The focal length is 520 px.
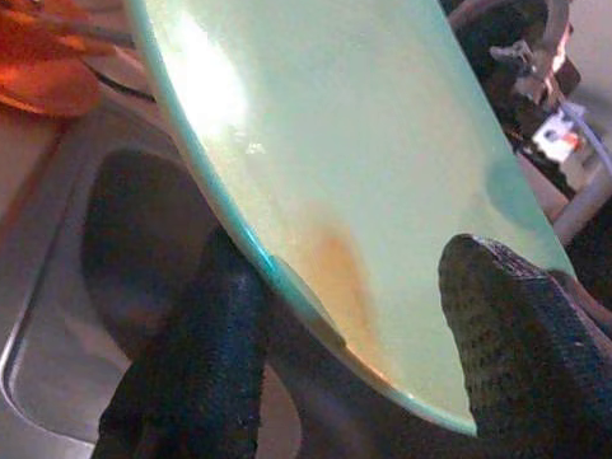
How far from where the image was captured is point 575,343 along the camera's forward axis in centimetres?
6.4

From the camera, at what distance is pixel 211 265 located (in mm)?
77

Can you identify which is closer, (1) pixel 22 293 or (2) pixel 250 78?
(2) pixel 250 78

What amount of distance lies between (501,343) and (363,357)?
0.117 ft

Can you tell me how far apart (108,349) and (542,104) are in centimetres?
34.5

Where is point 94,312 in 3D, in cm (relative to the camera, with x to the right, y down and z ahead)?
(-9.6, 3.8, 23.5)

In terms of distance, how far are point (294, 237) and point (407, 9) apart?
16.9 cm

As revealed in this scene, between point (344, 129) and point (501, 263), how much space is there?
8.4cm

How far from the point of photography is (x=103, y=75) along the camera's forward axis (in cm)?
51.3

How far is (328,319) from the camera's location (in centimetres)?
9.5

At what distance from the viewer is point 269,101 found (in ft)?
0.425

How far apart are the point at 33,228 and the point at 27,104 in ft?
0.399

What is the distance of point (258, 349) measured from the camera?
0.072 m

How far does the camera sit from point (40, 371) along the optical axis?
0.186 meters

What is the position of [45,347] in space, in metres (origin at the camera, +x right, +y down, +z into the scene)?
(-0.099, 0.045, 0.197)

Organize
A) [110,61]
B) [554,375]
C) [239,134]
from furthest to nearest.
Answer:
1. [110,61]
2. [239,134]
3. [554,375]

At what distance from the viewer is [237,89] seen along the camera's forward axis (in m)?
0.121

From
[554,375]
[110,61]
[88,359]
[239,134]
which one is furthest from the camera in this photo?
[110,61]

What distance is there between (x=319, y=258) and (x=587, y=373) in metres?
0.066

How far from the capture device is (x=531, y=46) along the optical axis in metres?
0.392

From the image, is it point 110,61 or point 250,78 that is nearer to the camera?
point 250,78

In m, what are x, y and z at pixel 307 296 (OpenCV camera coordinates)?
(0.000, 0.012, 0.090)

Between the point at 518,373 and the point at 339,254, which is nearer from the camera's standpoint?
the point at 518,373
